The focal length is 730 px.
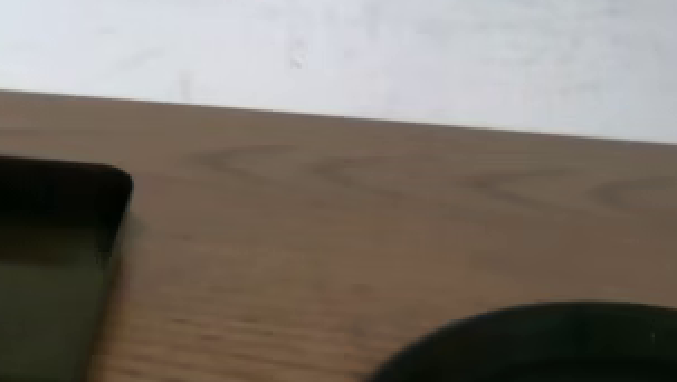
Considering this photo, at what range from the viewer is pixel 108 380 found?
12.45 inches

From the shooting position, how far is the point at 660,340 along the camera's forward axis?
0.394 meters

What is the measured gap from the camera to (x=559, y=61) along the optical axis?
62.1 cm

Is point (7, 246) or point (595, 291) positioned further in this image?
point (595, 291)

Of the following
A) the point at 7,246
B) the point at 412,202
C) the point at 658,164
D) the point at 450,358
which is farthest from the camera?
the point at 658,164

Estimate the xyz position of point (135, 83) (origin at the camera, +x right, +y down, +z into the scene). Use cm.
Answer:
(-17.1, -9.0, 59.5)

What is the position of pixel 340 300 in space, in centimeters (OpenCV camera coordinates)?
(0.0, 6.0, 40.1)

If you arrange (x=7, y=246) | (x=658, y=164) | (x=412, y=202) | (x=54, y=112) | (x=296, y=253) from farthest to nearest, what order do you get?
(x=658, y=164)
(x=54, y=112)
(x=412, y=202)
(x=296, y=253)
(x=7, y=246)

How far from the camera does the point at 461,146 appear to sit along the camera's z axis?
0.605m

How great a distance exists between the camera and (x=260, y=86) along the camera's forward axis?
60.5 centimetres

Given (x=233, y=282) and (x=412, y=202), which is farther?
(x=412, y=202)

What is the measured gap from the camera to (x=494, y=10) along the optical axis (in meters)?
0.593

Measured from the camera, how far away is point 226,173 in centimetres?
51.1

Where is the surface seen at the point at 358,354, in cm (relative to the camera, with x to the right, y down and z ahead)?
(0.9, 8.1, 36.4)

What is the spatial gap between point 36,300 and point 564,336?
268 millimetres

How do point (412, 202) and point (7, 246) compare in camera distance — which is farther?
point (412, 202)

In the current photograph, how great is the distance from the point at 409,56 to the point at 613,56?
160 mm

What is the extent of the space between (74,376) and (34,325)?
4.5 centimetres

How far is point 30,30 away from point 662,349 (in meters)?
0.495

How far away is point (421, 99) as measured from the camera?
0.624m

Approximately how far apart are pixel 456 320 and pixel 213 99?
0.991 ft

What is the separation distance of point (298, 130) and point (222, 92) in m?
0.074

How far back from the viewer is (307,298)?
396 millimetres
